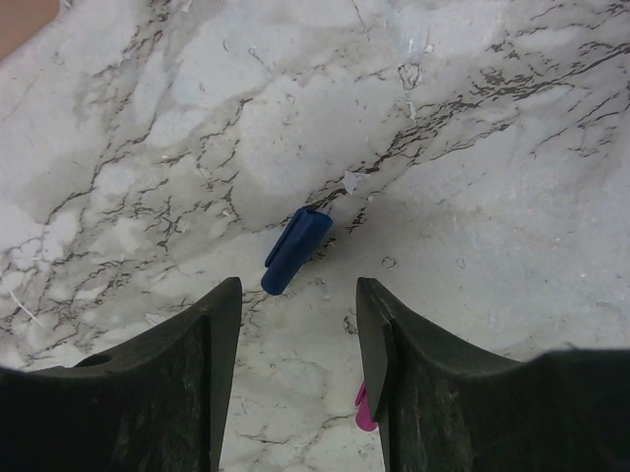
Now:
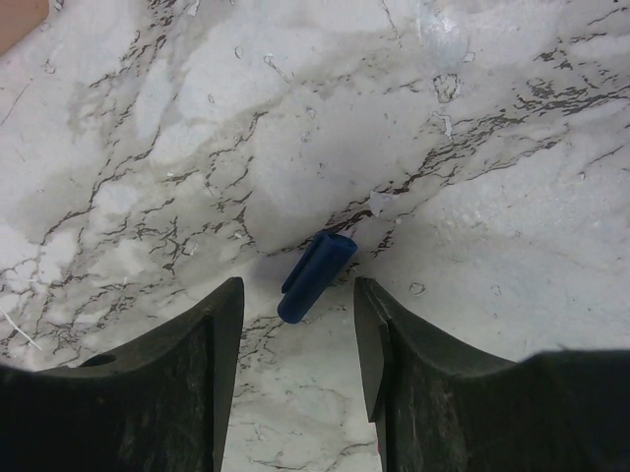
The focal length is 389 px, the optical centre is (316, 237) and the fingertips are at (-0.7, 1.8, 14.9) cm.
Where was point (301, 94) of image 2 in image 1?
[282, 83]
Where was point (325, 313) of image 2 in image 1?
[305, 287]
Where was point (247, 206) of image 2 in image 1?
[234, 186]
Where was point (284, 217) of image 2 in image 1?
[267, 196]
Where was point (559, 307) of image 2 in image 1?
[519, 279]
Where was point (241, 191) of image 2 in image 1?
[229, 171]
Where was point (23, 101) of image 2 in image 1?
[33, 90]
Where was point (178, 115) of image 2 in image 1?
[172, 102]
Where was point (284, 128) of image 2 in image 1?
[267, 113]
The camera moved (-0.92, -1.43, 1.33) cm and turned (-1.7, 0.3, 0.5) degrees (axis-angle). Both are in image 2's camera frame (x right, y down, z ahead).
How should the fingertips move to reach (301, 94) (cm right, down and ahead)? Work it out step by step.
Match in image 1: (282, 83)
Lens distortion: small
Without the rotation = (282, 83) rotated by (1.7, -0.3, -0.5) degrees = (278, 70)
Disparity in y = 70 - 94 = -24 px
Pixels from centre = 70 - 237 = -167 px
Depth = (focal length * move down - pixels from centre * move ahead) / disparity = (389 * (-1.43) - (-167) * 1.33) / (-24) = (-556.27 - (-222.11)) / (-24) = -334.16 / (-24) = 13.9 cm
Right of the camera = (x - centre x) * depth / focal length = (301 - 316) * 13.9 / 389 = -0.5 cm
Down from the camera = (y - centre y) * depth / focal length = (94 - 237) * 13.9 / 389 = -5.1 cm
Offset = (right, down, depth) - fingertips = (-0.5, -5.1, 13.9) - (-0.7, 1.8, 14.9) = (0.2, -6.9, -1.0) cm
Between the fingers? no
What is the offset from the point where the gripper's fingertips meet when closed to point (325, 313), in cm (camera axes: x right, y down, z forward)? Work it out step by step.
Match in image 1: (305, 287)
Lens distortion: small
Without the rotation = (305, 287) rotated by (1.7, -0.3, -0.5) degrees = (303, 275)
Disparity in y = 275 - 313 = -38 px
Pixels from centre = 275 - 237 = 38 px
Depth = (focal length * move down - pixels from centre * move ahead) / disparity = (389 * (-1.43) - 38 * 1.33) / (-38) = (-556.27 - 50.54) / (-38) = -606.81 / (-38) = 16.0 cm
Right of the camera = (x - centre x) * depth / focal length = (325 - 316) * 16.0 / 389 = 0.4 cm
Down from the camera = (y - centre y) * depth / focal length = (313 - 237) * 16.0 / 389 = 3.1 cm
Offset = (right, down, depth) - fingertips = (0.4, 3.1, 16.0) - (-0.7, 1.8, 14.9) = (1.1, 1.3, 1.1) cm
Between the fingers? maybe
